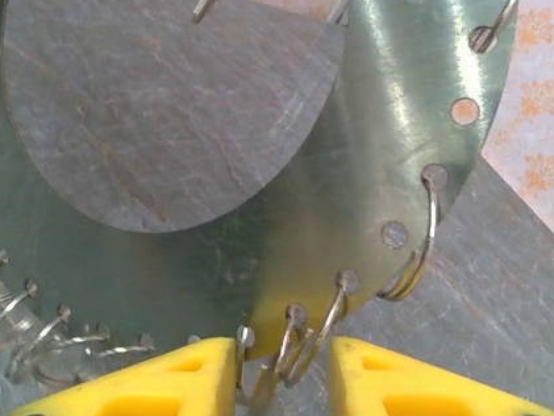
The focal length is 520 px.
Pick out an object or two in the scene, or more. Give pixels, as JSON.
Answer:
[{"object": "keyring", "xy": [383, 94]}]

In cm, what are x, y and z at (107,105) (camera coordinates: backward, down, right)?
(-38.8, -7.8, -12.9)

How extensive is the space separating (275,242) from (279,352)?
2.1 cm

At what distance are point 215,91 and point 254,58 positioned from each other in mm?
115

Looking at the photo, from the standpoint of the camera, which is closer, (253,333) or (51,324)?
(253,333)

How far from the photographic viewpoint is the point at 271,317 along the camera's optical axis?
0.104 m

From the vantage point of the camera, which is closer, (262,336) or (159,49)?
(262,336)

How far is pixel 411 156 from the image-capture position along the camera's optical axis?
91 mm

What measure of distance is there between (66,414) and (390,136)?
0.215 feet

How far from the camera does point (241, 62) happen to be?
21.54 inches

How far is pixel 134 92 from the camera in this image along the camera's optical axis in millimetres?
417

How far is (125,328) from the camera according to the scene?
11.8 cm

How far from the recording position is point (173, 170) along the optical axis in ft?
1.219

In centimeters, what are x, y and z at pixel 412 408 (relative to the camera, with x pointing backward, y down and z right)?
(-7.3, 2.8, 1.9)

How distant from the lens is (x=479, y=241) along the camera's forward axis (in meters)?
0.512

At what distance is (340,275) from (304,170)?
21 mm

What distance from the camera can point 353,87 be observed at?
0.092m

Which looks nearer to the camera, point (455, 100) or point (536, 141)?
point (455, 100)
